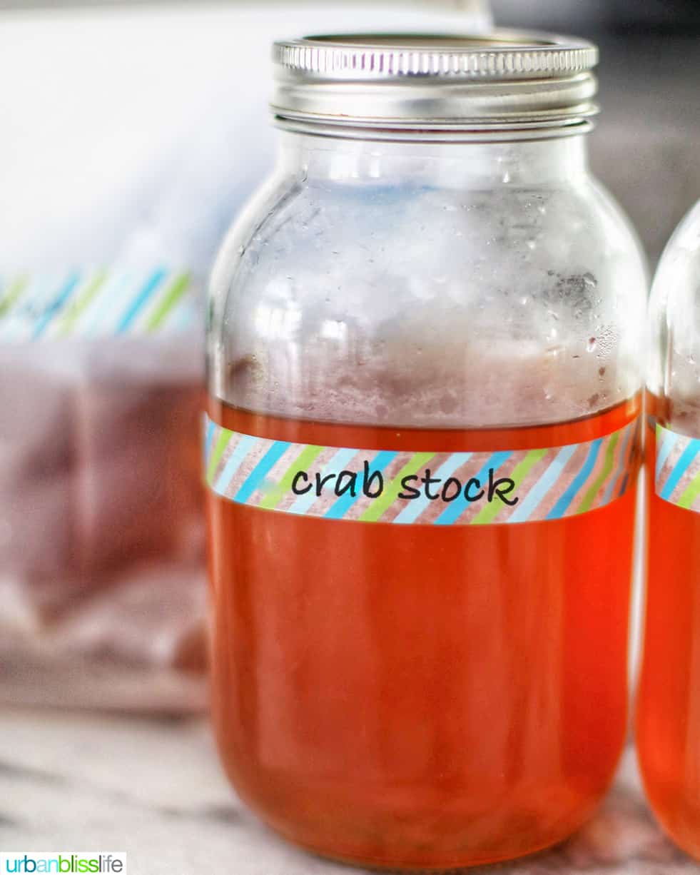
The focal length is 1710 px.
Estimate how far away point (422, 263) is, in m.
0.474
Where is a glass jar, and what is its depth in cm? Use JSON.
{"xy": [426, 455], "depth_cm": 47.0}
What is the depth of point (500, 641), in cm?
48.6
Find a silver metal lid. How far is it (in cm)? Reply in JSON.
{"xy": [434, 83], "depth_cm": 46.1}
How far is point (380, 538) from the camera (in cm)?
47.8
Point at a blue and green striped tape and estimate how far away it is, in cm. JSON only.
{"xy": [421, 480], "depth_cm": 47.1}
